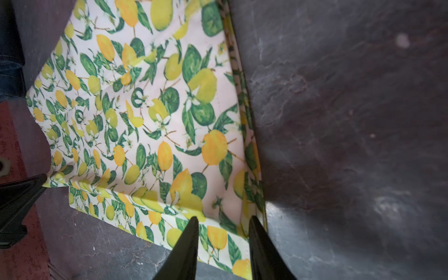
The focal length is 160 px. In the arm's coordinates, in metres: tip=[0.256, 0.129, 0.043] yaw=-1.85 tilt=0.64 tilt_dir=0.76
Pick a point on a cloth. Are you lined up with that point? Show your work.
Cloth: at (145, 109)
Going straight down, the gripper lands at: (224, 219)
Error right in the picture ≈ -0.090 m
Error up in the picture ≈ 0.066 m
Picture right, in the arm's axes = (cos(yaw), sin(yaw)) = (cos(-1.85), sin(-1.85)) = (-0.276, -0.961)
Picture up, in the arm's axes = (-sin(yaw), cos(yaw)) = (0.961, -0.276)
Move = error right * picture right + error up * picture up = -0.090 * (-0.276, -0.961) + 0.066 * (0.961, -0.276) = (0.088, 0.068) m
New position = tip + move = (0.256, 0.129) + (0.088, 0.068) = (0.344, 0.197) m
Length of the move = sqrt(0.088^2 + 0.068^2) = 0.111 m
Lined up (within 0.02 m)? 0.111 >= 0.02, so no
